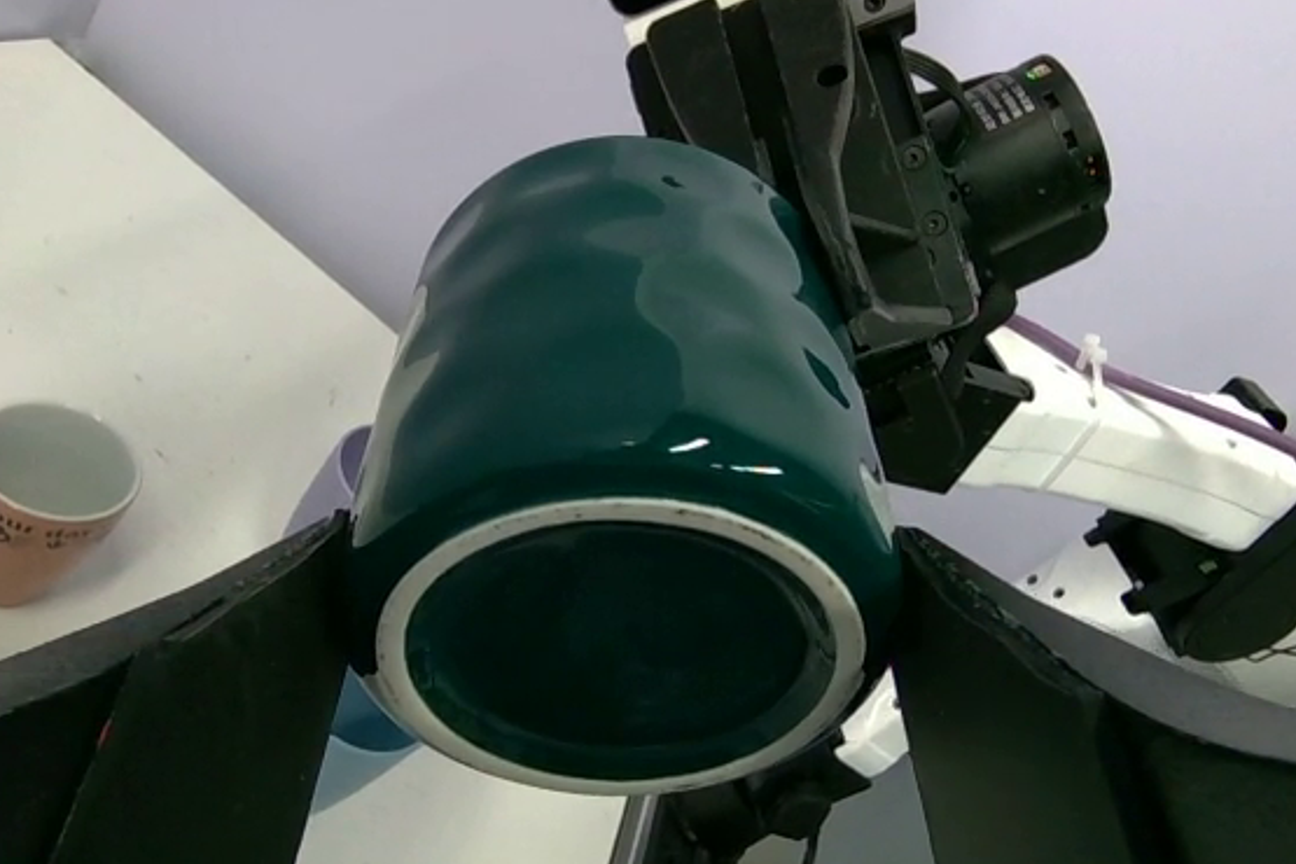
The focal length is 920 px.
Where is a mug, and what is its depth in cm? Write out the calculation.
Pixel: (45, 479)
Opposite edges: (28, 402), (28, 601)
Span in pixels = 601 − 402 = 199 px
Physical span ≈ 9.5 cm
Distance from the camera = focal length × physical span ÷ span in pixels = 920 × 9.5 ÷ 199 = 43.9 cm
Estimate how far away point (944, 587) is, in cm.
11.8
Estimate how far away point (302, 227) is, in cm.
80.8
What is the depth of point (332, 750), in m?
0.385
